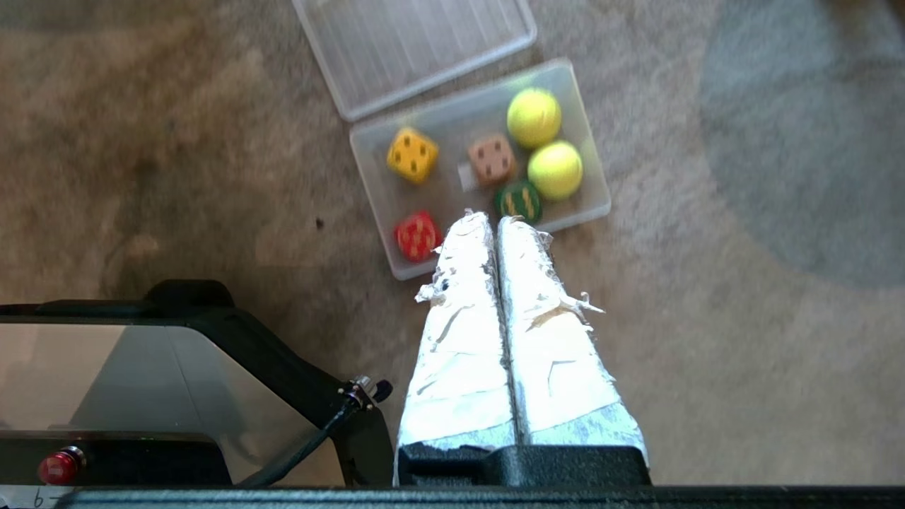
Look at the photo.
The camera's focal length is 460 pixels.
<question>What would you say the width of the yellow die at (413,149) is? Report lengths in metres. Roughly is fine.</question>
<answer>0.06 m</answer>
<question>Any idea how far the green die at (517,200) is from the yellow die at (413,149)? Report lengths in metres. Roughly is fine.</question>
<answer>0.14 m</answer>
